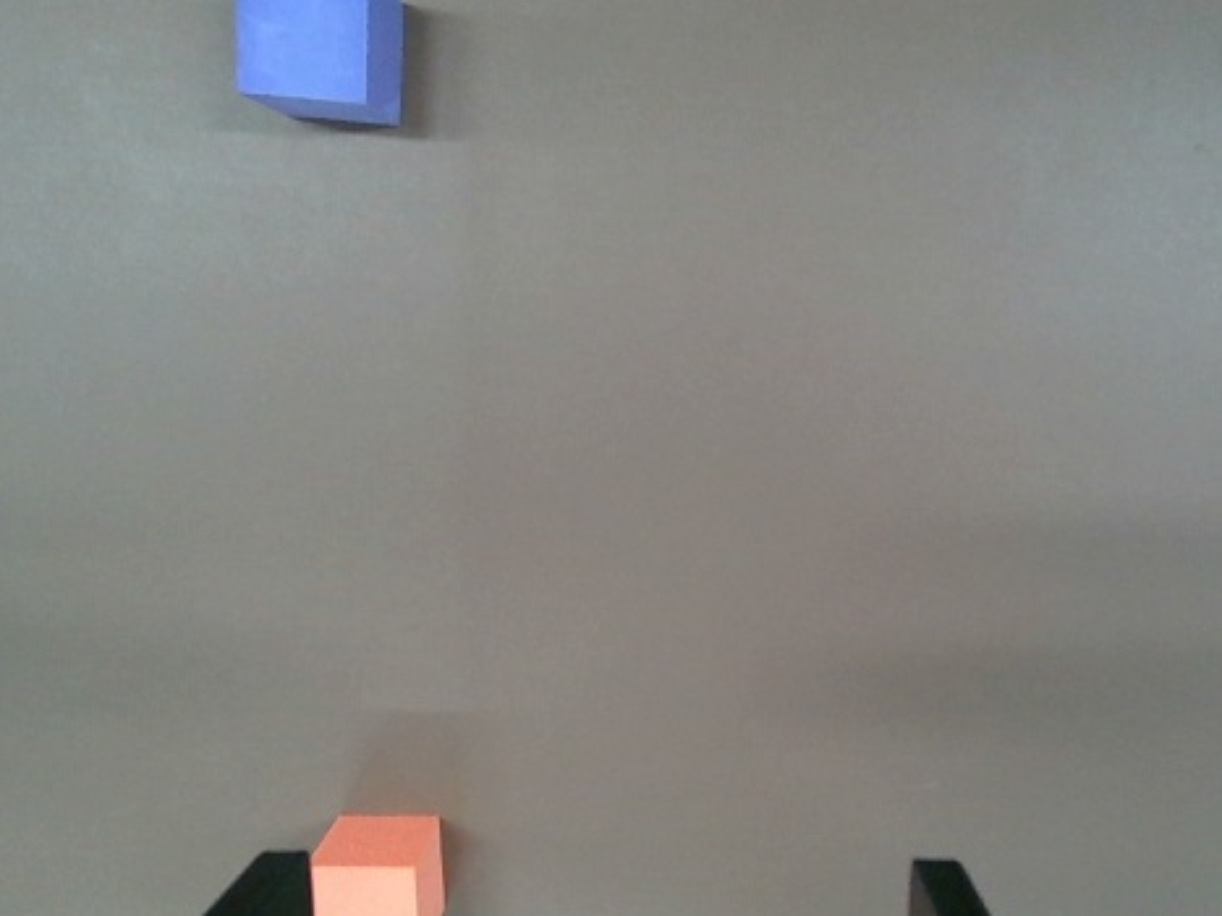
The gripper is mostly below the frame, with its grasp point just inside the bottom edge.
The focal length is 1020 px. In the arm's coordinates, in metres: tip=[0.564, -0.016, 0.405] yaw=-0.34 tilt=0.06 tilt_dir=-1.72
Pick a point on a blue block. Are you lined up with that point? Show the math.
Blue block: pixel (317, 19)
Where the gripper would land: (651, 487)
Offset right in the image ≈ -0.147 m
Offset up in the image ≈ 0.227 m
Image right, in the arm's axes = (cos(yaw), sin(yaw)) = (cos(-0.34), sin(-0.34)) = (0.943, -0.333)
Image up, in the arm's axes = (-sin(yaw), cos(yaw)) = (0.333, 0.943)
Move = offset right × image right + offset up × image up = -0.147 × (0.943, -0.333) + 0.227 × (0.333, 0.943) = (-0.063, 0.263) m
New position = tip + move = (0.564, -0.016) + (-0.063, 0.263) = (0.501, 0.247) m
Distance to move = √((-0.063)² + 0.263²) = 0.270 m
Lined up (within 0.02 m)? 0.270 ≥ 0.02, so no
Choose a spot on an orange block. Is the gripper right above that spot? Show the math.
Orange block: pixel (375, 870)
Where the gripper would land: (651, 487)
Offset right in the image ≈ -0.151 m
Offset up in the image ≈ -0.199 m
Image right, in the arm's axes = (cos(yaw), sin(yaw)) = (cos(-0.34), sin(-0.34)) = (0.943, -0.333)
Image up, in the arm's axes = (-sin(yaw), cos(yaw)) = (0.333, 0.943)
Move = offset right × image right + offset up × image up = -0.151 × (0.943, -0.333) + (-0.199) × (0.333, 0.943) = (-0.209, -0.137) m
New position = tip + move = (0.564, -0.016) + (-0.209, -0.137) = (0.355, -0.153) m
Distance to move = √((-0.209)² + (-0.137)²) = 0.250 m
Lined up (within 0.02 m)? 0.250 ≥ 0.02, so no
